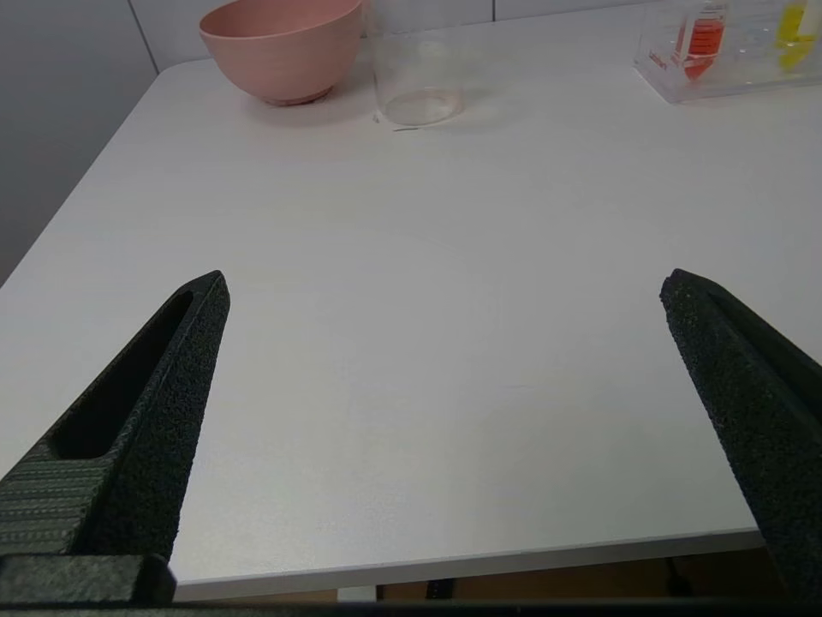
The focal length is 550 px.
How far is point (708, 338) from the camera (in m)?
0.103
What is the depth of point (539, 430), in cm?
24.4
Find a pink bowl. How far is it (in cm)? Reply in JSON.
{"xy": [283, 44], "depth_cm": 44.7}
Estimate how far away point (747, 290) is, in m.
0.287
